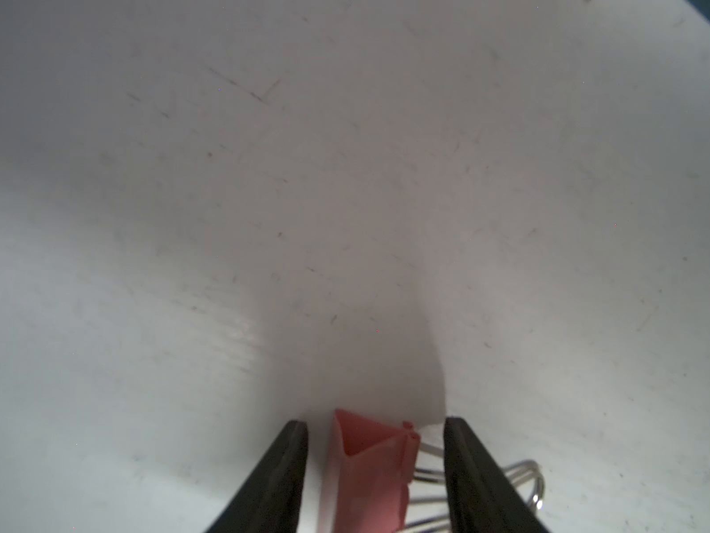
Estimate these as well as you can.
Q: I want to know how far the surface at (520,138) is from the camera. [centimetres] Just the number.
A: 8.6
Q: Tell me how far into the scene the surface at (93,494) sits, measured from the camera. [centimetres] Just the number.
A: 9.8
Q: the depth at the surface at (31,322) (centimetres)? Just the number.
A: 8.9
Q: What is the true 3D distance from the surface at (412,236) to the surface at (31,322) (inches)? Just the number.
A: 4.2
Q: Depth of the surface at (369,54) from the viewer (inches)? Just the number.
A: 3.2
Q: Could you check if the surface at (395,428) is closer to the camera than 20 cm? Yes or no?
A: Yes.
